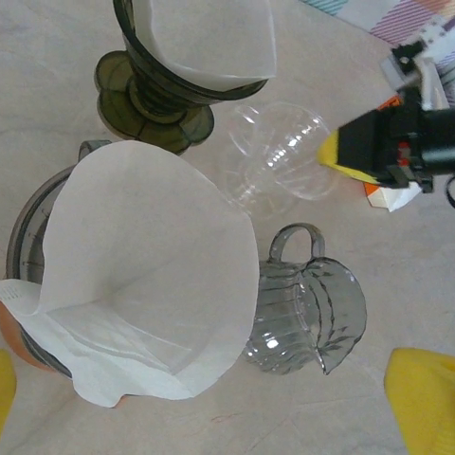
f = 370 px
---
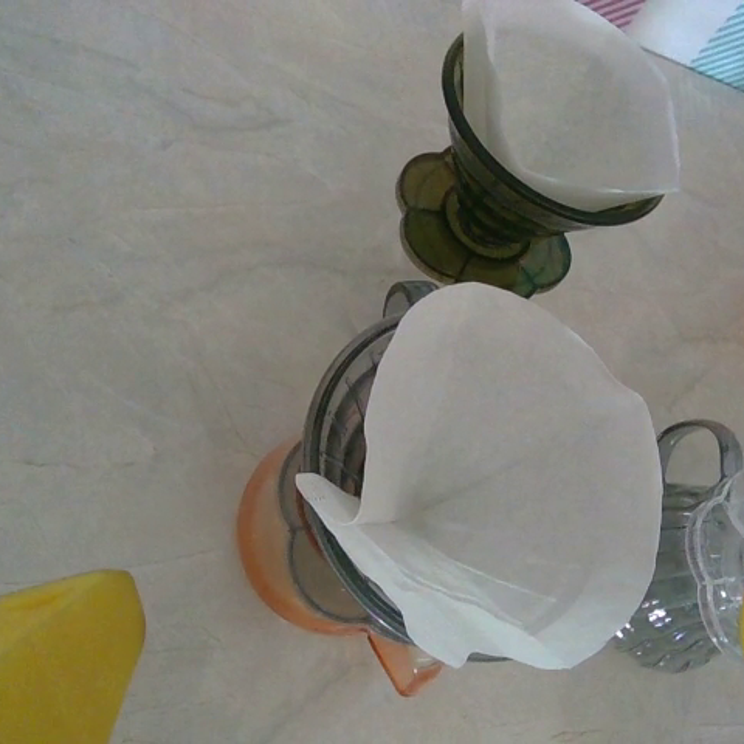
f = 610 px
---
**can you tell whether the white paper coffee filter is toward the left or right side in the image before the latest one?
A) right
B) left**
B)

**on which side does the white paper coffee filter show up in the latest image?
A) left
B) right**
B)

